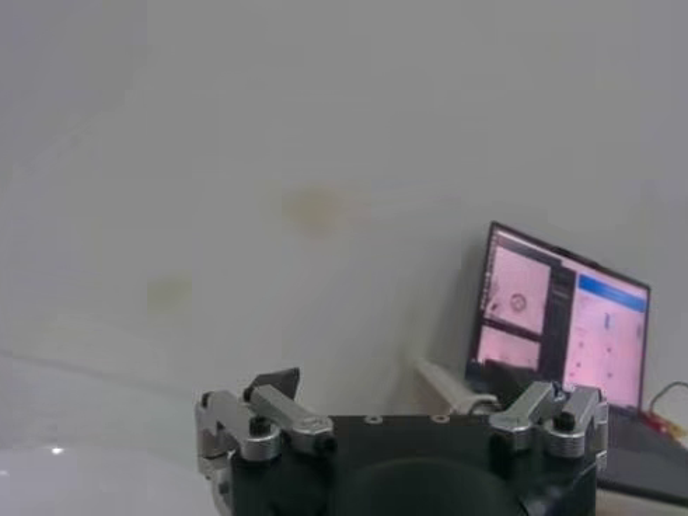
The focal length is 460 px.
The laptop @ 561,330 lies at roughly 743 mm from the camera.
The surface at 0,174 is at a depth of 635 mm.
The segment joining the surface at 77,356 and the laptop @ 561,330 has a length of 734 mm.
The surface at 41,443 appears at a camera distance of 485 mm.
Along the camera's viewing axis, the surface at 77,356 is 655 mm out.
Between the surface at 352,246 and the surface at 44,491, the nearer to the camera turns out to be the surface at 44,491.
